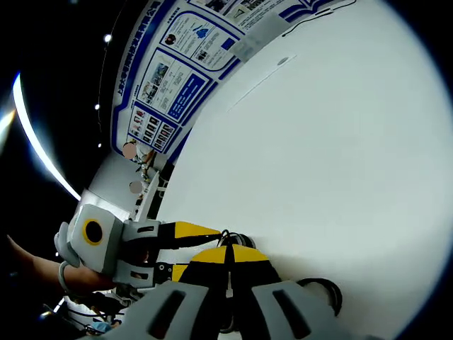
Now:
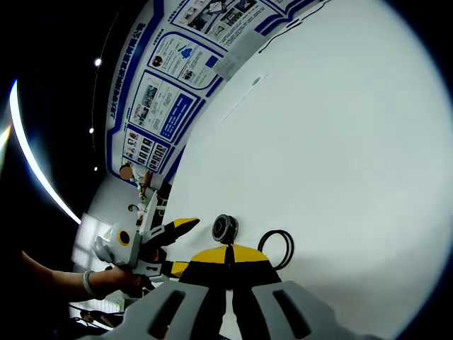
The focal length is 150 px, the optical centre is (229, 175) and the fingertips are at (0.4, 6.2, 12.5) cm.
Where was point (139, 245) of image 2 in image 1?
[118, 241]
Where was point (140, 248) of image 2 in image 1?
[120, 245]
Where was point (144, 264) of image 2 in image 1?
[126, 267]
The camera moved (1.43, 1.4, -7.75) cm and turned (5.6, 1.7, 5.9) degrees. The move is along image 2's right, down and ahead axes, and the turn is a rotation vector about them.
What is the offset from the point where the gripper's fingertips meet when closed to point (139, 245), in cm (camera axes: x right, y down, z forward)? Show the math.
Match in image 1: (118, 241)
Lens distortion: too large to triangulate
Depth by eye ≈ 22.0 cm
Right of the camera ≈ -16.7 cm
Down from the camera ≈ 13.1 cm
From the fingertips = (right, down, depth) − fingertips = (-16.7, 13.1, 22.0) − (0.4, 6.2, 12.5) = (-17.1, 6.9, 9.5) cm
Between the fingers? no
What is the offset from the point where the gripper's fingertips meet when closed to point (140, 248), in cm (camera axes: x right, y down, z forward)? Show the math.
Match in image 1: (120, 245)
Lens distortion: too large to triangulate
Depth by eye ≈ 21.8 cm
Right of the camera ≈ -16.4 cm
Down from the camera ≈ 13.5 cm
From the fingertips = (right, down, depth) − fingertips = (-16.4, 13.5, 21.8) − (0.4, 6.2, 12.5) = (-16.8, 7.3, 9.3) cm
Between the fingers? no
